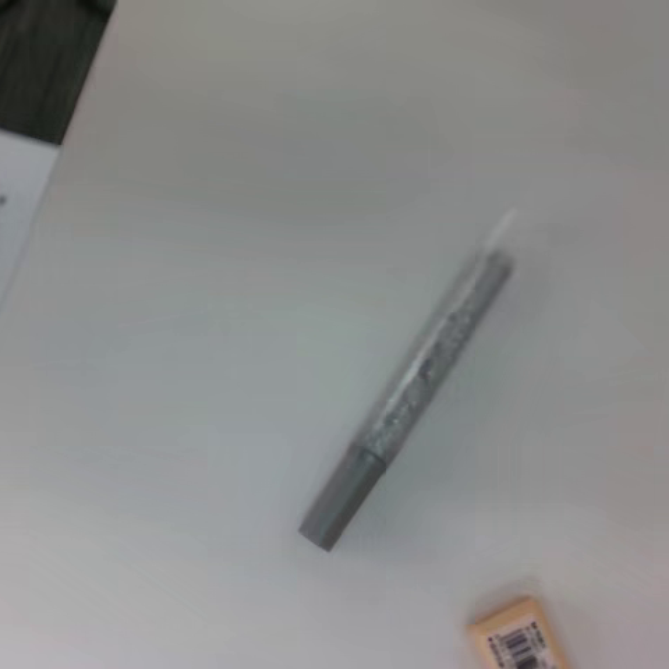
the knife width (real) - 13 millimeters
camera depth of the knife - 270 millimeters
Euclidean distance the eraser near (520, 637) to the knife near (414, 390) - 81 millimeters
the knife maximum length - 119 millimeters
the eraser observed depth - 259 millimeters
